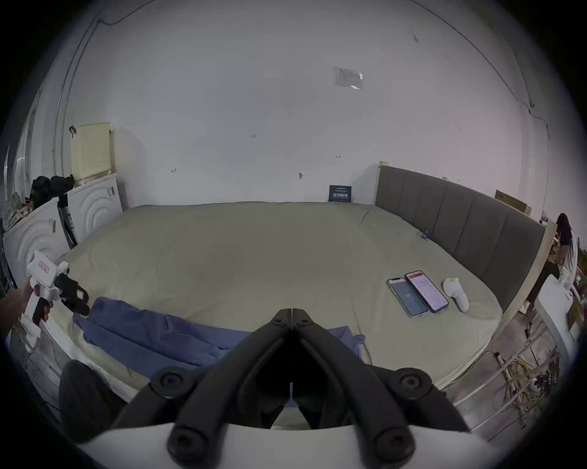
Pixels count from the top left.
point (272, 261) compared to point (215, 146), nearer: point (272, 261)
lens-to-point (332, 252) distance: 0.60 m
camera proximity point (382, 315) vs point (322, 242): point (382, 315)
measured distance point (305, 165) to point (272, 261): 0.86 m
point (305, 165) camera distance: 1.17 m
